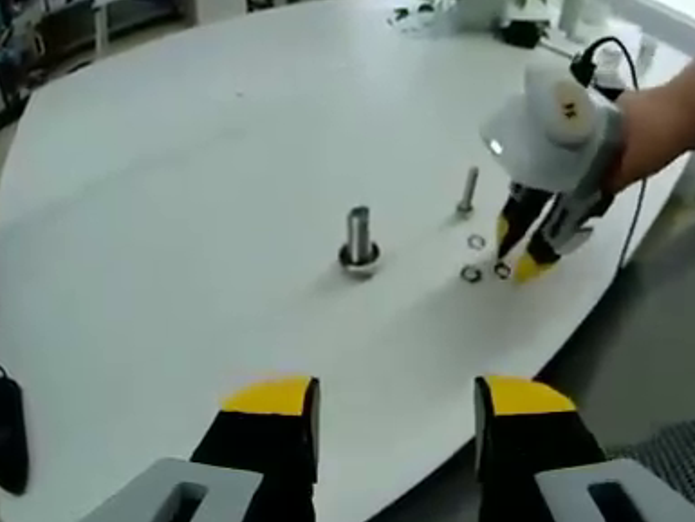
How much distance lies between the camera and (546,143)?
18.0 centimetres

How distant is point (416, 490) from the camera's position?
0.227m

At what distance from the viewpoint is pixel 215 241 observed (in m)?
0.376

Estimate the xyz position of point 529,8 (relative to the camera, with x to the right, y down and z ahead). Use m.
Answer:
(0.528, -0.737, 0.850)

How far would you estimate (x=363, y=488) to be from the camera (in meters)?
0.229

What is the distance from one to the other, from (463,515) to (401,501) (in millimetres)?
43

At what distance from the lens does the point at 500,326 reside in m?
0.304

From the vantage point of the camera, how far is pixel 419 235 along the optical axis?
14.73 inches

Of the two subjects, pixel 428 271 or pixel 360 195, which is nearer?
pixel 428 271

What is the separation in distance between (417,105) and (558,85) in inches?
16.68

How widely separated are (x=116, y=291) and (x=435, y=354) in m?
0.307

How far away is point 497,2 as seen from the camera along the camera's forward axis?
0.799 metres

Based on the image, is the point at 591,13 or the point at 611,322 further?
the point at 591,13

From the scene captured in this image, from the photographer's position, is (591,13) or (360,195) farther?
(591,13)

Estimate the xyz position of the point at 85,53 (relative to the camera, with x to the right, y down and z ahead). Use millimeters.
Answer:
(-3321, -2329, 3345)

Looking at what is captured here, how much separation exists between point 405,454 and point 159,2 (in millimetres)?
5560

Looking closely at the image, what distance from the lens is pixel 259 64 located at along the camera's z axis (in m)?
0.684

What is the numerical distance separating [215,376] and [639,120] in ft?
1.189

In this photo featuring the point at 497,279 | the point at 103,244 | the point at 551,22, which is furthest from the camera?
the point at 551,22

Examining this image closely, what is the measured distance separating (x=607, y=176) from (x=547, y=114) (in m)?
0.087

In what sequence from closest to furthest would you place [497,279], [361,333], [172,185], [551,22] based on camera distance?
[361,333]
[497,279]
[172,185]
[551,22]

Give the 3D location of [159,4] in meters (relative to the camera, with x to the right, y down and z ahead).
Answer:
(-2.631, -3.224, 3.772)

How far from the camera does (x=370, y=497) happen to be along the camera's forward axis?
224mm
